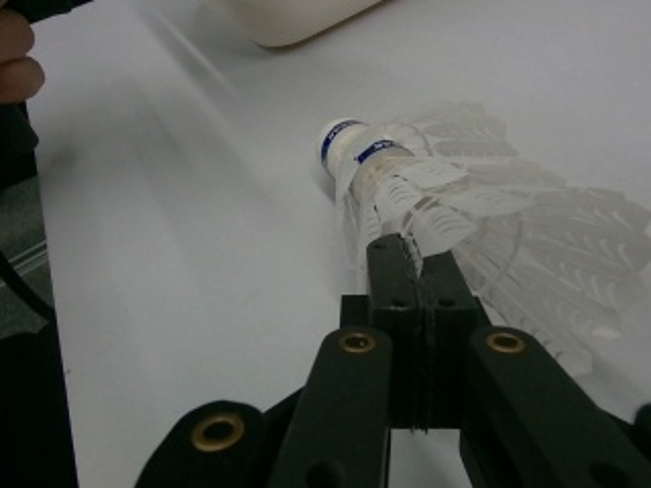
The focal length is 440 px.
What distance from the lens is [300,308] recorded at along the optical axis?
0.156 meters

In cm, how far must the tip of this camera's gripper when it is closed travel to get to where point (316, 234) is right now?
6.9

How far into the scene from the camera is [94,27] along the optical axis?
405 millimetres

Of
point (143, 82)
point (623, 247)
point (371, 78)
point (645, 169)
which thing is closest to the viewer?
point (623, 247)

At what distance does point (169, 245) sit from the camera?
0.642 feet

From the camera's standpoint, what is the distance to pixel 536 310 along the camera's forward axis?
0.101 metres

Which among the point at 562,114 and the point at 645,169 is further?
the point at 562,114

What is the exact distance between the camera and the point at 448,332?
0.240 ft

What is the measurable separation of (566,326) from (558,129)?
11.1 centimetres

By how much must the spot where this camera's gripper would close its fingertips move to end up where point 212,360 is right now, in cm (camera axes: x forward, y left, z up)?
(4.0, 5.6, -3.3)

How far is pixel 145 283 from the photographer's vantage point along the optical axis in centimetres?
18.4

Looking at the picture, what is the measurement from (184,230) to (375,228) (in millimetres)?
112

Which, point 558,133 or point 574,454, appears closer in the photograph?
point 574,454

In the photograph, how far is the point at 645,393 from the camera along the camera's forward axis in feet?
0.354

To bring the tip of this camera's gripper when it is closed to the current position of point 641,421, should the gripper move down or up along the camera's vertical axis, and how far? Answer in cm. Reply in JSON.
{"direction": "down", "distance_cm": 1.6}

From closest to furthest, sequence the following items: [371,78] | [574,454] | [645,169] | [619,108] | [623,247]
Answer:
1. [574,454]
2. [623,247]
3. [645,169]
4. [619,108]
5. [371,78]

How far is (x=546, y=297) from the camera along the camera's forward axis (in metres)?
0.102

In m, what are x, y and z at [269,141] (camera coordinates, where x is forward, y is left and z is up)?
(0.226, 0.028, 0.052)

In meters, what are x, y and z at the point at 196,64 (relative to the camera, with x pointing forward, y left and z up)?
(0.306, 0.086, 0.122)

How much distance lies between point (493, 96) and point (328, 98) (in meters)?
0.085

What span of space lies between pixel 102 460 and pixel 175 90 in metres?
0.222

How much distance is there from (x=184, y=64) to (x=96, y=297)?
0.626 feet

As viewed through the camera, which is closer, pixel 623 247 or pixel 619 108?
pixel 623 247

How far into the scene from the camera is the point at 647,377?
0.110 metres

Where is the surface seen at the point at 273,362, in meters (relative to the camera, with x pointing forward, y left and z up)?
(0.145, 0.016, -0.038)

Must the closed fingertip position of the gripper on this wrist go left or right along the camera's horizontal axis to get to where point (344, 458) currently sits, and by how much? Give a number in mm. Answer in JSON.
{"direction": "left", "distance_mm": 17}

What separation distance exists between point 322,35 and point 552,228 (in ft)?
0.755
